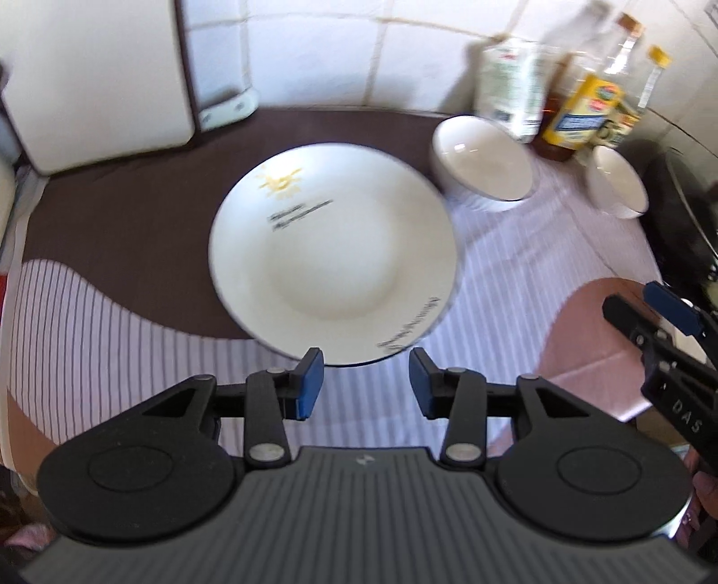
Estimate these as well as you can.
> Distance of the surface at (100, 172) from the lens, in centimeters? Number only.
31.3
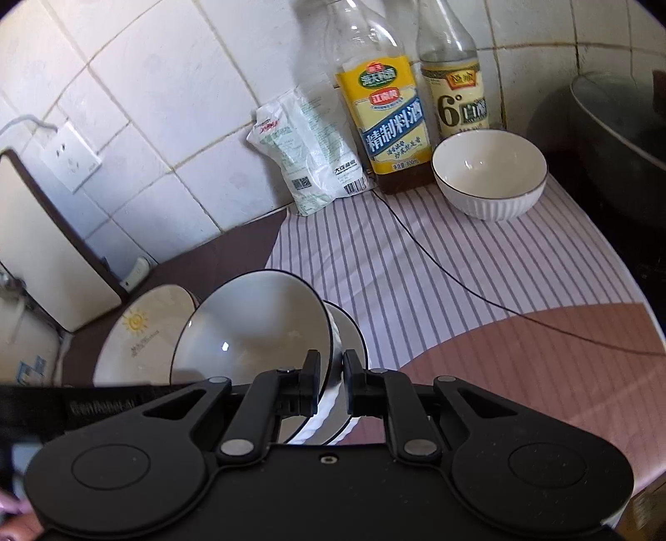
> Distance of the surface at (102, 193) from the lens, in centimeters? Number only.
37.2
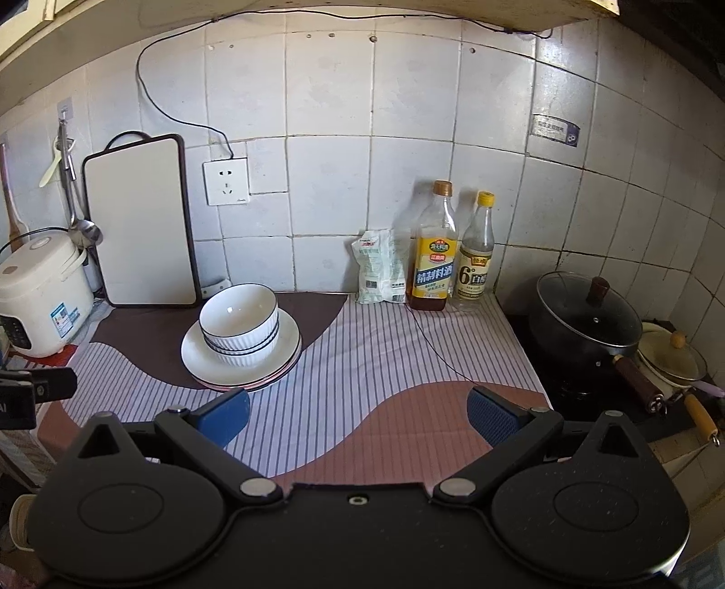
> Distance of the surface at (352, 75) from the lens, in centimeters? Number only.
48.4
